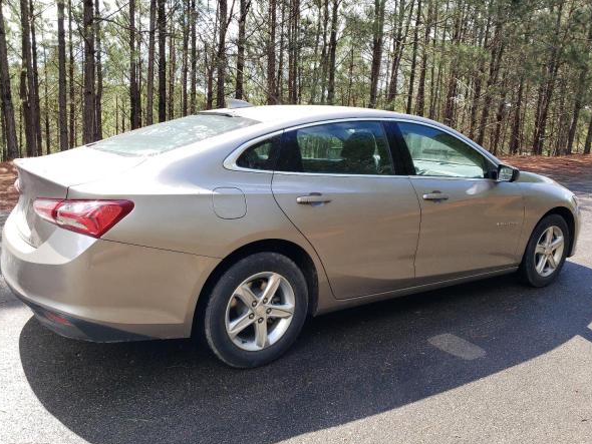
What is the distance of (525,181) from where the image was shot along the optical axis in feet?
14.7

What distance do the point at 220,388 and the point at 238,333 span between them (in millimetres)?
336

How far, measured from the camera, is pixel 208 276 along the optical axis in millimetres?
2785

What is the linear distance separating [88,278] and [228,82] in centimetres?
1574

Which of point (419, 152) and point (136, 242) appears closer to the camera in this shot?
point (136, 242)

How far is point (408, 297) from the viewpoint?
173 inches

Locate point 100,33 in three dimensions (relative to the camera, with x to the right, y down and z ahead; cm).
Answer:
(-653, -631, 1652)

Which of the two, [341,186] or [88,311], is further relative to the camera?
[341,186]

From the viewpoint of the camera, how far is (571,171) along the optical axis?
16.0 m

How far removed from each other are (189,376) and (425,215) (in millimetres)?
2015

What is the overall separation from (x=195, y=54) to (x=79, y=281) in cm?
1677

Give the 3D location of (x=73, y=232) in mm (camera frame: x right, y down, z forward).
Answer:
(-1142, 52, 2537)

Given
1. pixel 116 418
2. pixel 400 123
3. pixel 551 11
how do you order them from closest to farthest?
pixel 116 418, pixel 400 123, pixel 551 11

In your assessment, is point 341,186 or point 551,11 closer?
point 341,186

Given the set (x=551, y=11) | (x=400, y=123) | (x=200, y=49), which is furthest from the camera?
(x=551, y=11)

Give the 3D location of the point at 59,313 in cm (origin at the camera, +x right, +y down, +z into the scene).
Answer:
(-122, 47, 254)

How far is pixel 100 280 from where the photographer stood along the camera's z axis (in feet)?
8.22

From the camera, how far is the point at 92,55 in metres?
13.4

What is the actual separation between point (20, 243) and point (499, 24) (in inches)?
854

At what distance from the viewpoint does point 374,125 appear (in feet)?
12.0

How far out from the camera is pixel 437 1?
18.2 metres

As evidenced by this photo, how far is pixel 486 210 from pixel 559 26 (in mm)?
22766

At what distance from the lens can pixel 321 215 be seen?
10.4 feet
